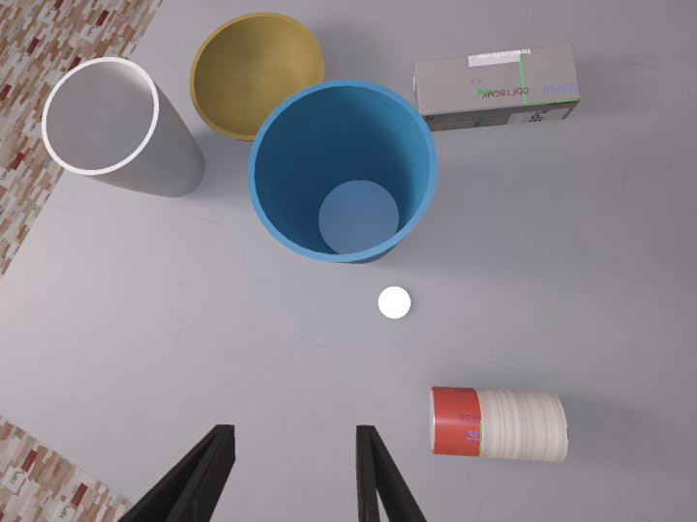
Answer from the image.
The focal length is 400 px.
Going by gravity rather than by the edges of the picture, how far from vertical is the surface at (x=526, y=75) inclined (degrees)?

~90°

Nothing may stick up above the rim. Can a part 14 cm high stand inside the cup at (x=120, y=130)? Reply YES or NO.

NO

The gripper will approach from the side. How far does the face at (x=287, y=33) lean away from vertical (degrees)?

~26°

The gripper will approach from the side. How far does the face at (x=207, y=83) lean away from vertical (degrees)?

~30°

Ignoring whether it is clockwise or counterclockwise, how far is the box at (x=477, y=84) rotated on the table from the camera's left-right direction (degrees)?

~3°

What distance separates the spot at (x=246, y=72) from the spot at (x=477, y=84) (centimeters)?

~15 cm

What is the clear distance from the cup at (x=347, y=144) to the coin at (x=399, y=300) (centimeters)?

~2 cm

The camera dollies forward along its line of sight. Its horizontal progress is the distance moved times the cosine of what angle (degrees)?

~79°

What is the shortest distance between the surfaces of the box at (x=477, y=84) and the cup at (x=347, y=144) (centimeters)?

~4 cm

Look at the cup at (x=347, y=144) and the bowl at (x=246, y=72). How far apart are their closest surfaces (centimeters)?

~3 cm

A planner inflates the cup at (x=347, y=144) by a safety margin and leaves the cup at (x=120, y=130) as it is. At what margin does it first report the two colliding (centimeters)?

~6 cm

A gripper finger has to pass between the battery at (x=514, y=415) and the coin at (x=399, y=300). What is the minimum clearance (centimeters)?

~4 cm

